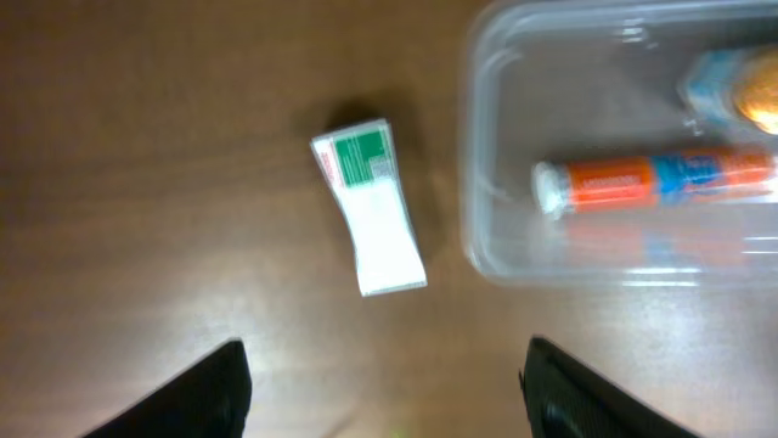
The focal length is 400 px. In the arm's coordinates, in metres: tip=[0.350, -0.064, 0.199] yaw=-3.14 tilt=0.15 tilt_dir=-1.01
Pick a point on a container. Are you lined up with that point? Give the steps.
Container: pixel (579, 65)
Going straight down, the gripper lands at: (413, 175)
Gap right in the picture ≈ 0.107 m
Gap up in the picture ≈ 0.078 m
Picture right, in the arm's axes = (cos(yaw), sin(yaw)) = (cos(-3.14), sin(-3.14)) = (-1.000, -0.002)
Picture up, in the arm's axes = (-sin(yaw), cos(yaw)) = (0.002, -1.000)
Move = gap right * picture right + gap up * picture up = 0.107 * (-1.000, -0.002) + 0.078 * (0.002, -1.000) = (-0.107, -0.078) m
Goal = tip + move = (0.350, -0.064) + (-0.107, -0.078) = (0.243, -0.142) m
Distance to move = sqrt((-0.107)^2 + (-0.078)^2) = 0.132 m
Lined up (within 0.02 m)? 0.132 >= 0.02, so no
